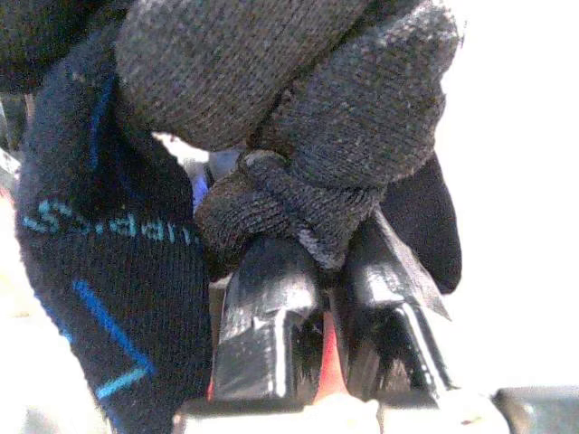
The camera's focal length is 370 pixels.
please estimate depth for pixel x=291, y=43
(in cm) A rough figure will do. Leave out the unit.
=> 5
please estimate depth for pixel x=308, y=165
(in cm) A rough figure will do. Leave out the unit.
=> 6
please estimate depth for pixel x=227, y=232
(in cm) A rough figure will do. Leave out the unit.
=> 7
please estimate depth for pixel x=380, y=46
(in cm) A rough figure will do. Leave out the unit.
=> 5
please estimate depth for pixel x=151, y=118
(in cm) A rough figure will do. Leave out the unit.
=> 6
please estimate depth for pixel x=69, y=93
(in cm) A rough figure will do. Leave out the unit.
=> 6
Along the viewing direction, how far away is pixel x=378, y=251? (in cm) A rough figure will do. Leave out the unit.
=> 6
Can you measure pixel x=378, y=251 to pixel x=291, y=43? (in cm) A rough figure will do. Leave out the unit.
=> 4
